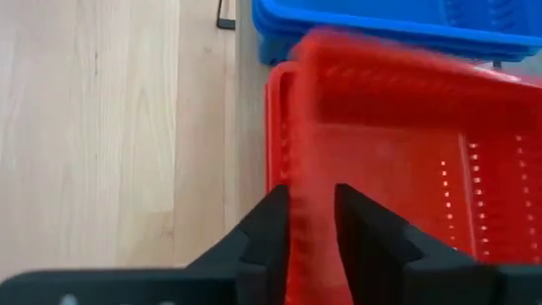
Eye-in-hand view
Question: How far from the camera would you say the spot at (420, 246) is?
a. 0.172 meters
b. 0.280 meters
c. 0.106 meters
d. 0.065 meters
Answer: d.

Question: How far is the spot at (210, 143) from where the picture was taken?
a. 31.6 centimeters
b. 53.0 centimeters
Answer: a.

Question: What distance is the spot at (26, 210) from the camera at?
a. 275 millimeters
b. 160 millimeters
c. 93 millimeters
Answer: a.

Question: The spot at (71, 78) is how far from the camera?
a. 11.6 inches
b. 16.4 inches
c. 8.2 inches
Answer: a.

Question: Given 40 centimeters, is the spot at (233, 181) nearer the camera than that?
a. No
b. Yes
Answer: b.

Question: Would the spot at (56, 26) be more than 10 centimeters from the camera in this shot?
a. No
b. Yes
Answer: b.

